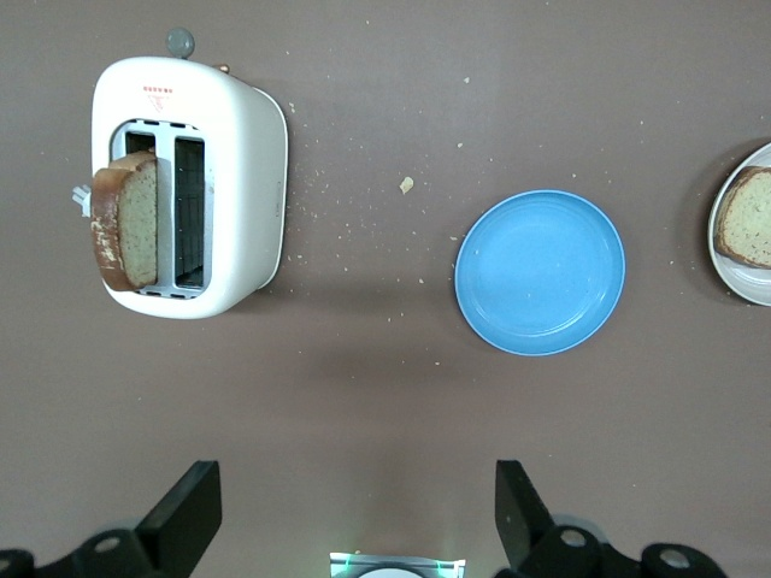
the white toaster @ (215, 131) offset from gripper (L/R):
13 centimetres to the left
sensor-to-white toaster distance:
38 centimetres
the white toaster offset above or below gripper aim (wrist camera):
18 centimetres up
